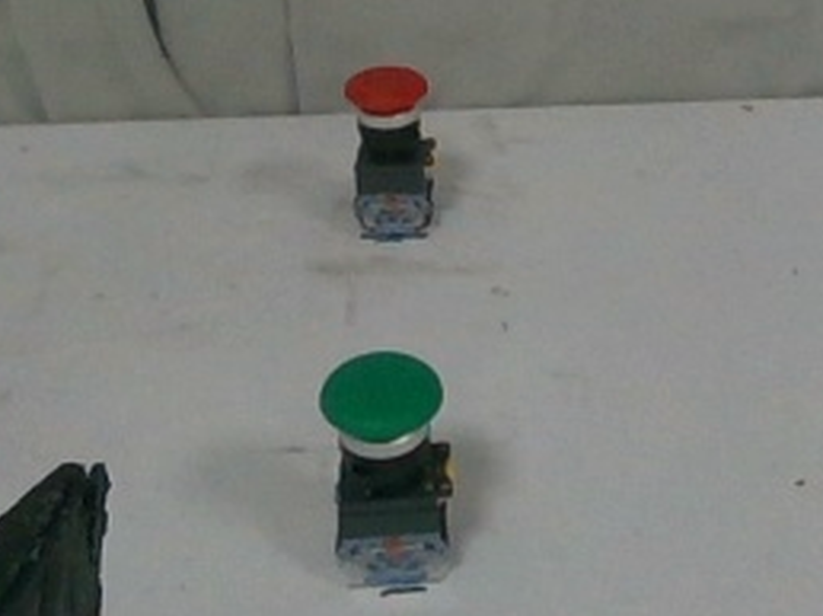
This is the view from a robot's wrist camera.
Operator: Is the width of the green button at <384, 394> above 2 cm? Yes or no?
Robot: Yes.
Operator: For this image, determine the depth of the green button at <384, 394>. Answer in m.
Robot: 0.393 m or so.
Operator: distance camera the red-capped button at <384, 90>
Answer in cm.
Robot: About 57.5 cm from the camera.
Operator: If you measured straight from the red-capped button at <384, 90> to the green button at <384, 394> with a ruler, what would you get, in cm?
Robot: It comes to 21.1 cm.
